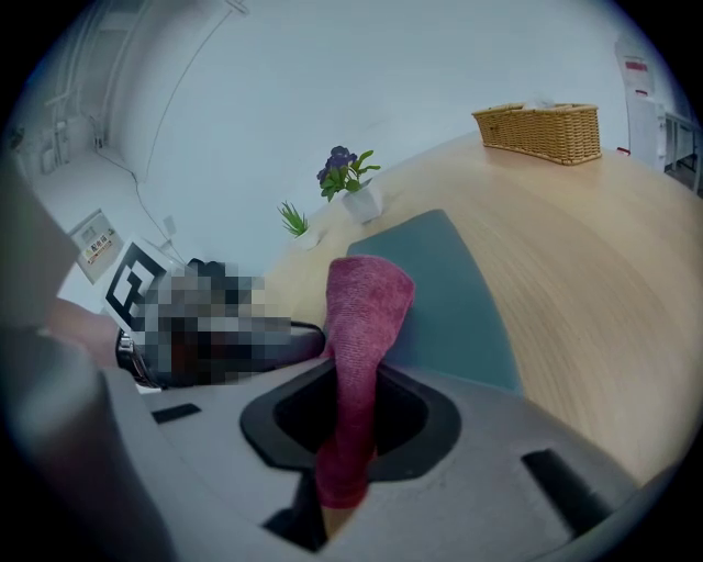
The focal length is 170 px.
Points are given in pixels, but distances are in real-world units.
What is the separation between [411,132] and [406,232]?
80.9 centimetres

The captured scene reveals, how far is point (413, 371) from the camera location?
0.262 feet

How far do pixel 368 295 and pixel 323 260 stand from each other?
0.240m

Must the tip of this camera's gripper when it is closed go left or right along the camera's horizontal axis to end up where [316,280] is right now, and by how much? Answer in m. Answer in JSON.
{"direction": "left", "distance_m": 0.056}

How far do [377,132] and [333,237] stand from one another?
69.8 cm

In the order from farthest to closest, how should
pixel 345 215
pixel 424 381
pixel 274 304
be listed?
pixel 345 215 → pixel 274 304 → pixel 424 381

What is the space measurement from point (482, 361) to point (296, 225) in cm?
42.2

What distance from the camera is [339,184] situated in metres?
0.280

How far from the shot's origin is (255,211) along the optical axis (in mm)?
1032

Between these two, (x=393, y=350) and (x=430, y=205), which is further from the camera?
(x=430, y=205)

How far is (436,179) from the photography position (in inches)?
12.56

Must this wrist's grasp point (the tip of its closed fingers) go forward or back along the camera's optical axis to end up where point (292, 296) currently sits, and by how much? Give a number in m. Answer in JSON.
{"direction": "forward", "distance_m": 0.185}

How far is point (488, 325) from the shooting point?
87 millimetres

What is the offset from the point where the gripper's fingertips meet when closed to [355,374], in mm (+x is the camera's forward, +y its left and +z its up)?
(-24, -8, -1)

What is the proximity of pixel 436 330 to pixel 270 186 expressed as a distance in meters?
1.160

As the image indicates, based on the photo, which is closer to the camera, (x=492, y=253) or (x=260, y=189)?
(x=492, y=253)

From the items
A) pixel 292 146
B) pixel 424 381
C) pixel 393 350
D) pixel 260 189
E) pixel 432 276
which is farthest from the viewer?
pixel 260 189

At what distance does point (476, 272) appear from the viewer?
11.6 cm

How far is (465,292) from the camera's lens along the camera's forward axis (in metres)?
0.112

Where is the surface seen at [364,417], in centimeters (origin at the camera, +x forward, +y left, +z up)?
(8.1, -0.6, -8.4)

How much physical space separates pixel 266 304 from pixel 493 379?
0.385 m

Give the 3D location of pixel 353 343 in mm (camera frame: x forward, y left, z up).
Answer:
(90, 0, -38)

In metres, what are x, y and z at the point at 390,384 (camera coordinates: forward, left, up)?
(0.074, -0.019, -0.055)

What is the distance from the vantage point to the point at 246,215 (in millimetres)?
1061

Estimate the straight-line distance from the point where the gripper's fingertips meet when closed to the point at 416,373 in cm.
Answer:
5.0

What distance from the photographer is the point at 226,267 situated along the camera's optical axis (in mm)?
1475

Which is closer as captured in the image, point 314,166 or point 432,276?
point 432,276
